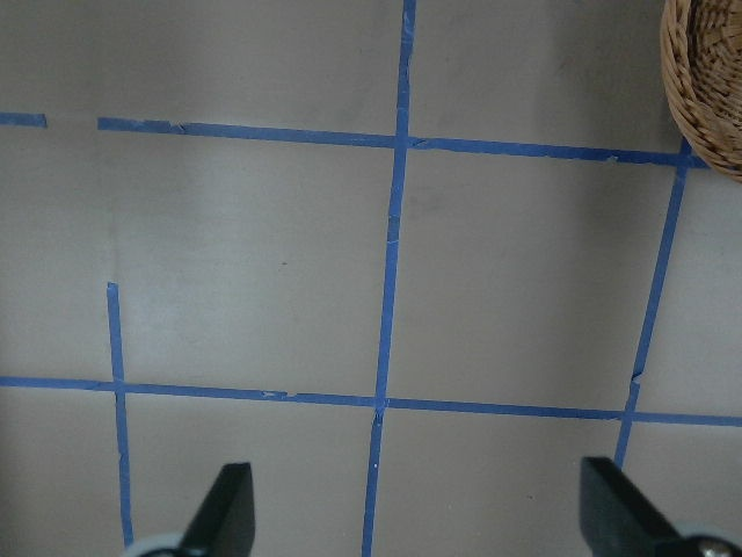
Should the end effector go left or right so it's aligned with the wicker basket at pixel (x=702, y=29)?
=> Looks like right.
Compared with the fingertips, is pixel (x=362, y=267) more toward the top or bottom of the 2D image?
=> Pixel (x=362, y=267) is closer to the top edge than the fingertips.
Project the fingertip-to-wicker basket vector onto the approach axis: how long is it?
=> Estimated 0.273 meters.
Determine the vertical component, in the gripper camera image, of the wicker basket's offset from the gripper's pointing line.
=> Move 0.218 meters up.
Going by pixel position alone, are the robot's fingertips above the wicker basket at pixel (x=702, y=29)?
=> No.
